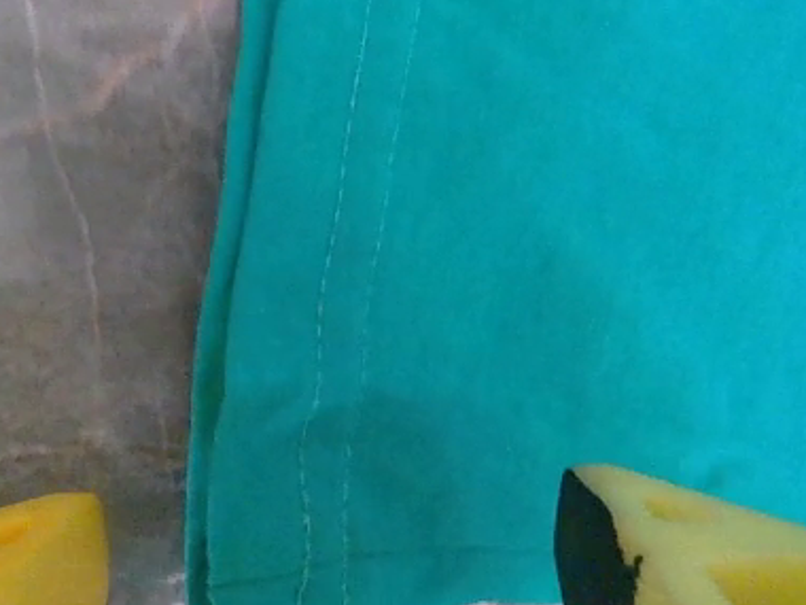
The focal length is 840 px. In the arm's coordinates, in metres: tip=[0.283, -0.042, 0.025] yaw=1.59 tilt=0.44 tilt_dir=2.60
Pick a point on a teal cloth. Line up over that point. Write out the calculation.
Teal cloth: at (618, 156)
Where the gripper would land: (308, 471)
Error right in the image ≈ 0.042 m
Error up in the image ≈ 0.038 m
Image right, in the arm's axes = (cos(yaw), sin(yaw)) = (cos(1.59), sin(1.59)) = (-0.019, 1.000)
Image up, in the arm's axes = (-sin(yaw), cos(yaw)) = (-1.000, -0.019)
Move = error right · image right + error up · image up = 0.042 · (-0.019, 1.000) + 0.038 · (-1.000, -0.019) = (-0.039, 0.041) m
New position = tip + move = (0.283, -0.042) + (-0.039, 0.041) = (0.244, -0.001) m
Length of the move = √((-0.039)² + 0.041²) = 0.057 m
Lined up already (within 0.02 m)? 0.057 ≥ 0.02, so no
